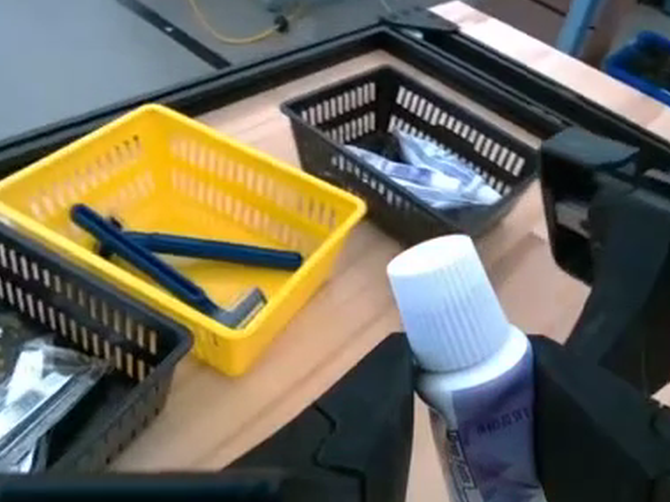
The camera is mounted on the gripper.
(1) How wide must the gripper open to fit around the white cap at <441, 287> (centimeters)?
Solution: 1.6 centimeters
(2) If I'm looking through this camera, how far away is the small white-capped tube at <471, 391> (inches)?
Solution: 3.6 inches
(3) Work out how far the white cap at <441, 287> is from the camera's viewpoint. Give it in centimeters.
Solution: 9.0 centimeters
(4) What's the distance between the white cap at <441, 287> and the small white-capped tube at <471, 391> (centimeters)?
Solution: 1.7 centimeters
